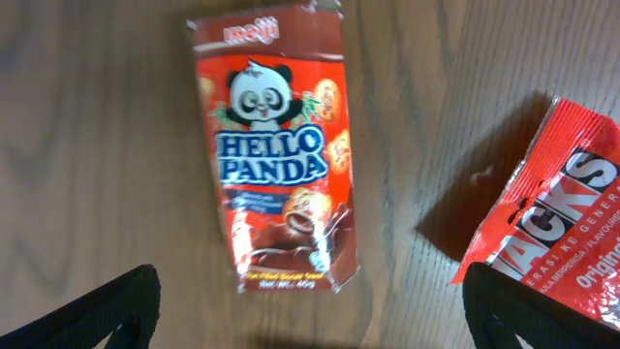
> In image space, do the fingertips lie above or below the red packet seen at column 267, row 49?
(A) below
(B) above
A
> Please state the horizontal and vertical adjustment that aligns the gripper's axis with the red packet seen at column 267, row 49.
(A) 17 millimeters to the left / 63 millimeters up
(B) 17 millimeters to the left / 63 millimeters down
A
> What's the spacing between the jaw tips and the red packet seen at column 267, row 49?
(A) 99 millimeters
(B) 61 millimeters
A
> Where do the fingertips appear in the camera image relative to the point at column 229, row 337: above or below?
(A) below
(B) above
B
